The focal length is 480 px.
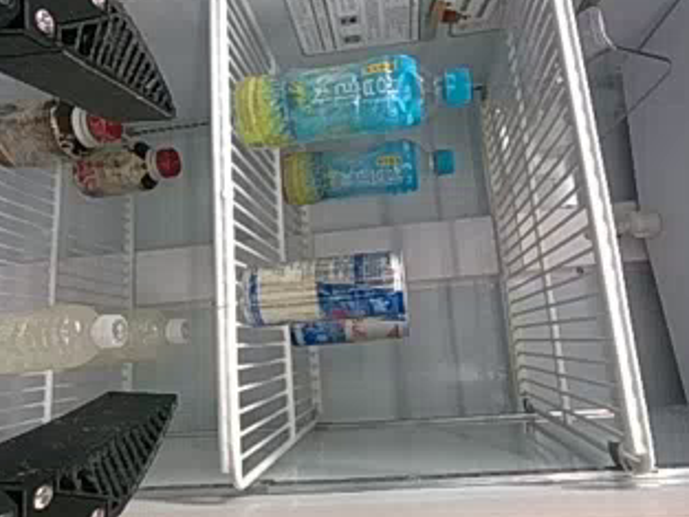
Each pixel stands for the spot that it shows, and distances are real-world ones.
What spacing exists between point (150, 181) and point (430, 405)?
483 mm

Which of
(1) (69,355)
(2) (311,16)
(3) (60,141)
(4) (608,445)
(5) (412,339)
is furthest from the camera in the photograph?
(5) (412,339)

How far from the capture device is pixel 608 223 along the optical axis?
1.100 ft

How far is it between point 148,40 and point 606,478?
0.611 m

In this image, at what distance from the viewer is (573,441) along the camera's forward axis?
17.72 inches

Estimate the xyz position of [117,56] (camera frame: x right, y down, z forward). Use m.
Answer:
(-0.068, -0.061, 0.142)

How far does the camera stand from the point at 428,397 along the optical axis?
66.5cm

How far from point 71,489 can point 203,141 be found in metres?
0.701

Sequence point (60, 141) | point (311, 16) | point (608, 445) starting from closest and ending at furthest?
point (608, 445) < point (60, 141) < point (311, 16)

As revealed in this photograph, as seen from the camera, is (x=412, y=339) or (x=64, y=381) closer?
(x=64, y=381)

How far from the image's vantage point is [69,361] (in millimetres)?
438

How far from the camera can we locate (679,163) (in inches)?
22.00

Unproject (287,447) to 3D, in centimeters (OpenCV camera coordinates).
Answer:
(-5.7, 18.8, 47.4)

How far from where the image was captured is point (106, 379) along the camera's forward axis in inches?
26.97

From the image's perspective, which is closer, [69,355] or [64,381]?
[69,355]

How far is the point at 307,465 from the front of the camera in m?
0.435

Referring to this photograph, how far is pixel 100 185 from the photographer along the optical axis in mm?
618

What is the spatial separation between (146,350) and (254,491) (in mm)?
268

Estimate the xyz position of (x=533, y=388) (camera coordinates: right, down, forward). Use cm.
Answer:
(24.8, 17.0, 62.3)

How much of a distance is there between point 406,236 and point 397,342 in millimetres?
153

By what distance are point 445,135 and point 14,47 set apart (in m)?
0.669

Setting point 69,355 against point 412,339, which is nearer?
point 69,355

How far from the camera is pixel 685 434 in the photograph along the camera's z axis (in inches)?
17.12
